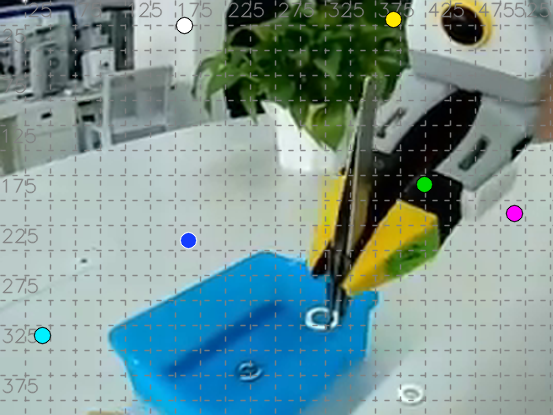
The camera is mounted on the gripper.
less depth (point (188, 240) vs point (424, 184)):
point (424, 184)
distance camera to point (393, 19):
68 cm
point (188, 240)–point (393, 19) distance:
49 cm
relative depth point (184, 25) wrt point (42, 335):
276 cm
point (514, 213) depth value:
58 cm
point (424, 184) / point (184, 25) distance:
333 cm
